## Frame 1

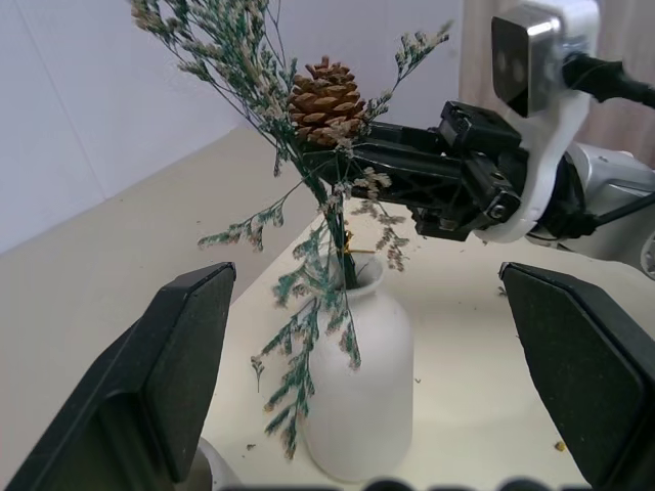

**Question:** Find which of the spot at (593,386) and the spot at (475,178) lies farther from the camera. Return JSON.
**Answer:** {"value": "spot at (475,178)"}

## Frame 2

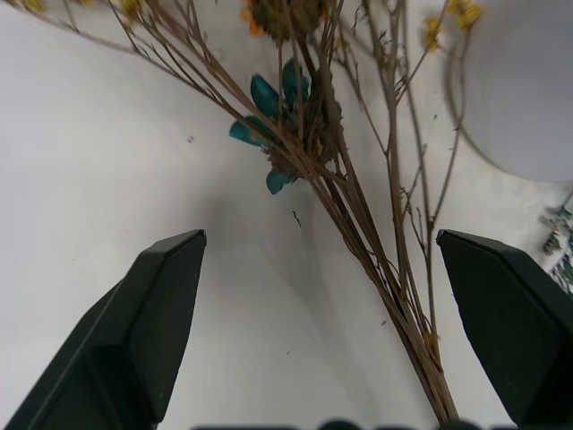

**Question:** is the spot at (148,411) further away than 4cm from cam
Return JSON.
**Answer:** {"value": true}

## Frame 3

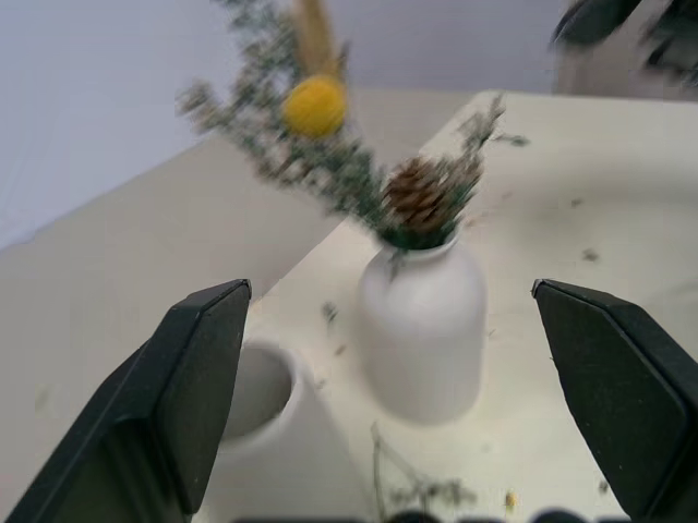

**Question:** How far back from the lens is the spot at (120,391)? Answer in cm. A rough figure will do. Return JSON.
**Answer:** {"value_cm": 6}

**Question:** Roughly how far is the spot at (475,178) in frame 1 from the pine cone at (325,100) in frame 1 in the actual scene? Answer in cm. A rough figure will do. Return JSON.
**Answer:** {"value_cm": 7}

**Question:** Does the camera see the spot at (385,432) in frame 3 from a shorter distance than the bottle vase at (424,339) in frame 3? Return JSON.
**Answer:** {"value": false}

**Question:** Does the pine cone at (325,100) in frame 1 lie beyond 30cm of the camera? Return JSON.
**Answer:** {"value": false}

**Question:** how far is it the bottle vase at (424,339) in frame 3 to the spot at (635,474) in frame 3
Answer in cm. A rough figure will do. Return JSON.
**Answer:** {"value_cm": 17}

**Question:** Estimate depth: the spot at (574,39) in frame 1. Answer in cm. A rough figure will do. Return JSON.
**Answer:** {"value_cm": 16}

